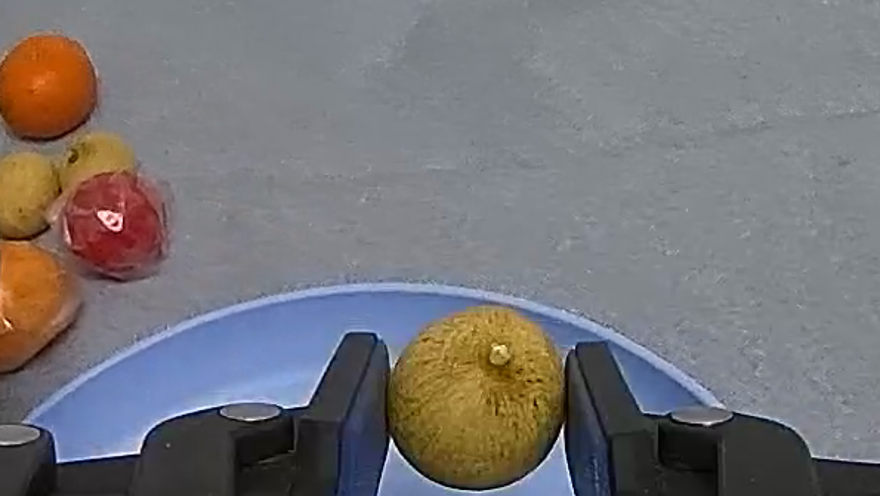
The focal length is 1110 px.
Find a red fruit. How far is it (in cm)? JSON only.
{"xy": [116, 219], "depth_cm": 31.0}
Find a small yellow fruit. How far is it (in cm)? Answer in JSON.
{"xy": [17, 191], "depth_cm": 32.9}
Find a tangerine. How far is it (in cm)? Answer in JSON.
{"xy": [49, 92], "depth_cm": 36.5}
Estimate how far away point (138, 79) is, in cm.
39.7
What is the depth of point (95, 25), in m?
0.425
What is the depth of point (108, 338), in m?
0.302
